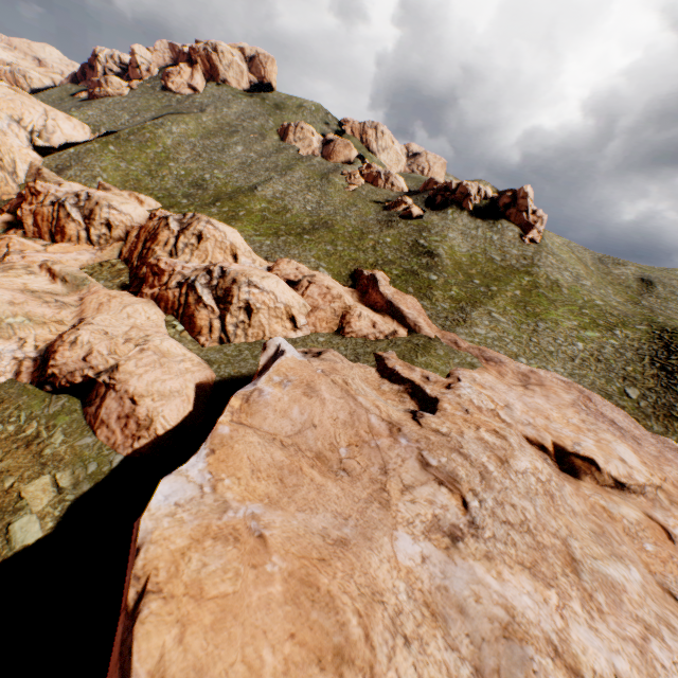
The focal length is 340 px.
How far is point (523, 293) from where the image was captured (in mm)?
49062

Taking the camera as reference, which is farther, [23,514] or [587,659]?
[23,514]

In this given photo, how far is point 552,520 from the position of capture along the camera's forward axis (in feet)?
55.4

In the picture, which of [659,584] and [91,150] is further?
[91,150]

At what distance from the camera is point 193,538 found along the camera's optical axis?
12.2 meters

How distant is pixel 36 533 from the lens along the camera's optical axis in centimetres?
1877

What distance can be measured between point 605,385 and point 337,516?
33.9 m

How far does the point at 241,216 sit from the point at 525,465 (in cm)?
6108

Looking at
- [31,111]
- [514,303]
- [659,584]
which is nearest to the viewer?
[659,584]

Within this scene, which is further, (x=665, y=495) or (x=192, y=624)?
(x=665, y=495)

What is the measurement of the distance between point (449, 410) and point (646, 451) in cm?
1620

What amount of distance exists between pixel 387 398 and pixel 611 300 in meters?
51.4

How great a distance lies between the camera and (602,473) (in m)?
22.3

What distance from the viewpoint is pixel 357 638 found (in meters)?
9.91

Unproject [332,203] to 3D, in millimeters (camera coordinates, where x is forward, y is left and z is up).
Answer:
(74625, 1516, 29733)

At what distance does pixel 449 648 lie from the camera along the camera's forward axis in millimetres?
11086

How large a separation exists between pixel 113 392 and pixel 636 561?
3397 cm

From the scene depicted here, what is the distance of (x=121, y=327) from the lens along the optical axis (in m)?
31.0

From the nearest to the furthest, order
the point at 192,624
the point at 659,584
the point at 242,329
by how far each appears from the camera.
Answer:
the point at 192,624 < the point at 659,584 < the point at 242,329

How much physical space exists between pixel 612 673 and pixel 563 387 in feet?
78.8

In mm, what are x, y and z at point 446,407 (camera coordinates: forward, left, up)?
(23359, -7409, -4708)

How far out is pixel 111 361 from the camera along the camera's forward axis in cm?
2666

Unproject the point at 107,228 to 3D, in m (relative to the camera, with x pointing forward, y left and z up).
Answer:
(49.59, 33.86, 16.20)
